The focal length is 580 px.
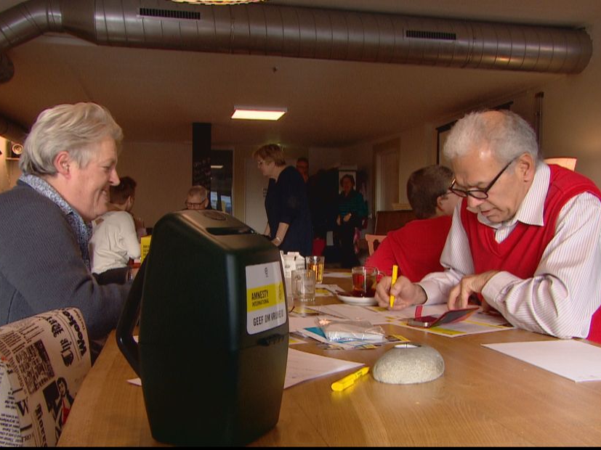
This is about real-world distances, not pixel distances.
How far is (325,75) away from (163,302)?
23.2 feet

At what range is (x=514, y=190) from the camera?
1.90m

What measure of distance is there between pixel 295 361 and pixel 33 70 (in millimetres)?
7177

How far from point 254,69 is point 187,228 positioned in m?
6.74

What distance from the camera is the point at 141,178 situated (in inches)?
553

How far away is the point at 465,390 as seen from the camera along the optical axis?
1.00 meters

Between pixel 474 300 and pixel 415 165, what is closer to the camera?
pixel 474 300

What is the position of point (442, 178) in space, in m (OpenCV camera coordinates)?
(0.79, -0.26, 3.22)

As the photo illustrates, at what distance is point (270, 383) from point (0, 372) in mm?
394

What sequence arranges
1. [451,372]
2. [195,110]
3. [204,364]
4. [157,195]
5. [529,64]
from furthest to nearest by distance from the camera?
[157,195], [195,110], [529,64], [451,372], [204,364]

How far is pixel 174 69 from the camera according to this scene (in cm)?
712

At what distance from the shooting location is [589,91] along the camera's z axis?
6.33 metres

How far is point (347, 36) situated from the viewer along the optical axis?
547 centimetres

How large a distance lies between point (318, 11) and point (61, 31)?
7.66 ft

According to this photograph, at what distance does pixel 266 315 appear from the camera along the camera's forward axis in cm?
74

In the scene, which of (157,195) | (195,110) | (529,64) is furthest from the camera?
(157,195)

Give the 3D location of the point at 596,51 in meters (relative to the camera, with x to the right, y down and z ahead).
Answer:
(3.20, -1.87, 6.16)

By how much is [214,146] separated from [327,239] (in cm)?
364

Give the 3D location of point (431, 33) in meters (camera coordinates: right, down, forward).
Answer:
(1.28, -1.88, 5.64)

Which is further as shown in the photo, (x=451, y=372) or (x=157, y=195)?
(x=157, y=195)

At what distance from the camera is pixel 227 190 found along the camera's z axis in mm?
14512

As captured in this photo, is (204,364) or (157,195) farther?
(157,195)

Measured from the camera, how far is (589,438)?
77 centimetres
